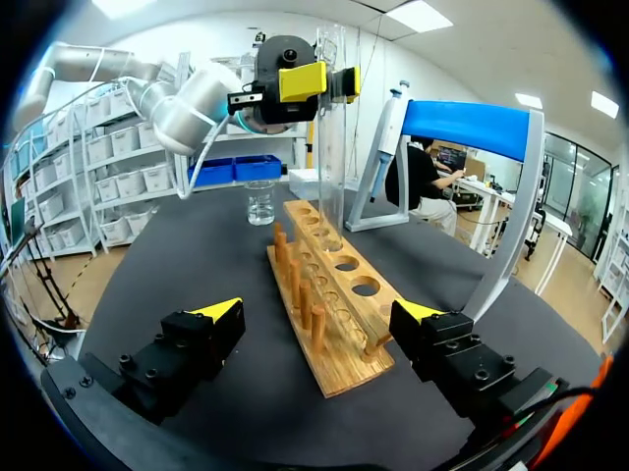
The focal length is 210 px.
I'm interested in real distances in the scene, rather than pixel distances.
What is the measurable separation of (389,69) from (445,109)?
304.7 cm

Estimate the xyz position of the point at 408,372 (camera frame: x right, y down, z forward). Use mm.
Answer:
(86, 137, 149)

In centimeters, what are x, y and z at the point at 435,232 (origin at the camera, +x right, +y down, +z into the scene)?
(27.1, 0.6, 42.7)

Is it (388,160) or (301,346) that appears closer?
(301,346)

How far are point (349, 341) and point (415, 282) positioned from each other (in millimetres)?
154

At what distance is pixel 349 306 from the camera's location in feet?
0.446

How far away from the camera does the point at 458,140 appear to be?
0.215 m

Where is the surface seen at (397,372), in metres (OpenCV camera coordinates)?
(0.075, 0.136, 0.151)

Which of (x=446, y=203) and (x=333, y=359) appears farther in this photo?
(x=446, y=203)

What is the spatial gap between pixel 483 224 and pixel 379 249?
1.593m

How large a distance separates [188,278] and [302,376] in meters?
0.214

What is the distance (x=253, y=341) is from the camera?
0.182 metres

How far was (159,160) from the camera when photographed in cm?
163.7

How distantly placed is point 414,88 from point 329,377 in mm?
3640

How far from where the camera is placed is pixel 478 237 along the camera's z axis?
4.588ft

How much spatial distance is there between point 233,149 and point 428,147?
196.7 centimetres

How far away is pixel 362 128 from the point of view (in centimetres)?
246.1

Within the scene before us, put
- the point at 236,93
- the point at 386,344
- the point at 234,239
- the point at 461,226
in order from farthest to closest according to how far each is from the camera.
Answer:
the point at 461,226
the point at 234,239
the point at 386,344
the point at 236,93

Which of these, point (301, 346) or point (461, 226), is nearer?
point (301, 346)

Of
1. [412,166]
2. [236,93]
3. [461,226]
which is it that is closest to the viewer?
[236,93]

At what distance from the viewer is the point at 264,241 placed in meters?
0.365

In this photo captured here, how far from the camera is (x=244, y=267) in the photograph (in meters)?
0.294

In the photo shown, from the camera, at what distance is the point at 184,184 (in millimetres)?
1513
